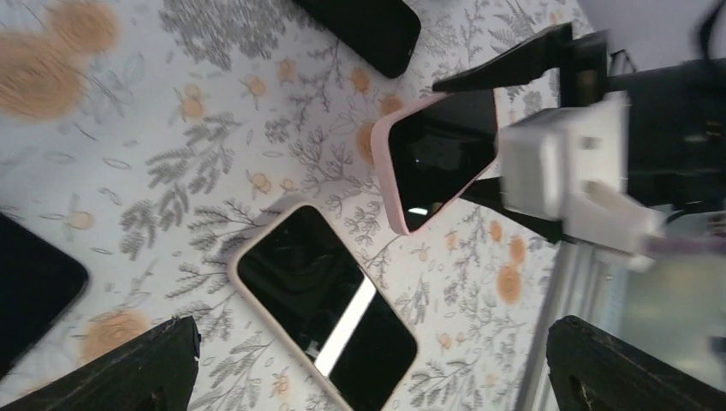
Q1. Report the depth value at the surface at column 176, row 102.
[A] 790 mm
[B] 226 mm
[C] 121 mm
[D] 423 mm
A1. [B]

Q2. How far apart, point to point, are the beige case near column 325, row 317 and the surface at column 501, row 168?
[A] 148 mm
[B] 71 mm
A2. [A]

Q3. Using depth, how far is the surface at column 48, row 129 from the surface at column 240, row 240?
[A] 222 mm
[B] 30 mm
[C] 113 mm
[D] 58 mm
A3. [C]

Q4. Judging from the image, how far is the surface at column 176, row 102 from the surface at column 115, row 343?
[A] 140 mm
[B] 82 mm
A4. [A]

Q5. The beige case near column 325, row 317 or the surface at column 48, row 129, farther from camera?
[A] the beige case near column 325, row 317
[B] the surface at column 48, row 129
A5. [A]

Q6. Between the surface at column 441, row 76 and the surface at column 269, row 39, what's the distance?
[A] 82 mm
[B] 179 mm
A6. [B]

